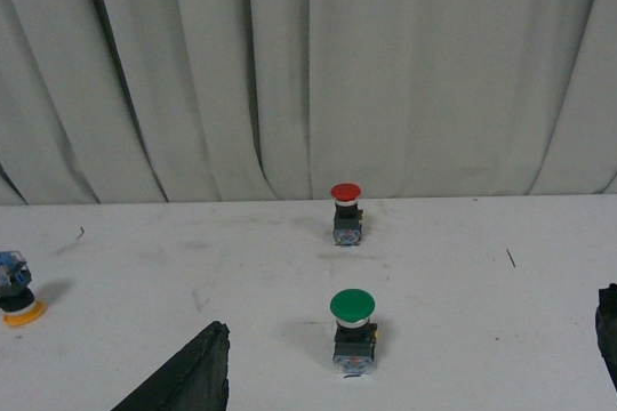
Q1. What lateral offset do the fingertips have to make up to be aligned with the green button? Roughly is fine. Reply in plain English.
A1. About 15 mm to the left.

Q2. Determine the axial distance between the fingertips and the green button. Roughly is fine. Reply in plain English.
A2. It's 227 mm.

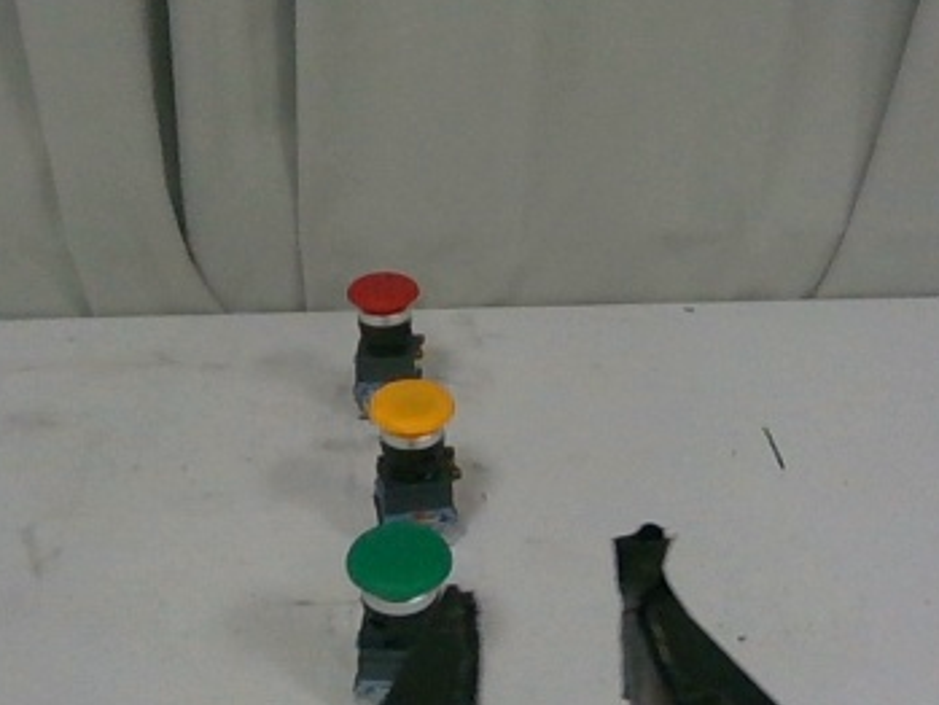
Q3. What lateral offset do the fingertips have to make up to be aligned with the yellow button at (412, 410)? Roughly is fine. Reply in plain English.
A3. About 12 mm to the left.

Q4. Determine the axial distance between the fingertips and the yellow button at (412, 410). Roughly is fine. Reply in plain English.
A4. It's 326 mm.

